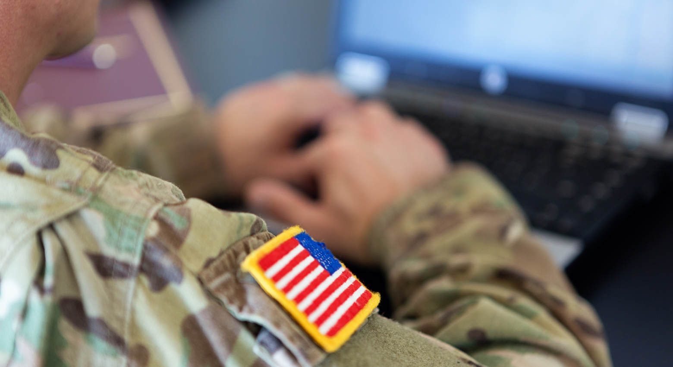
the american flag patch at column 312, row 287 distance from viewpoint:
323 millimeters
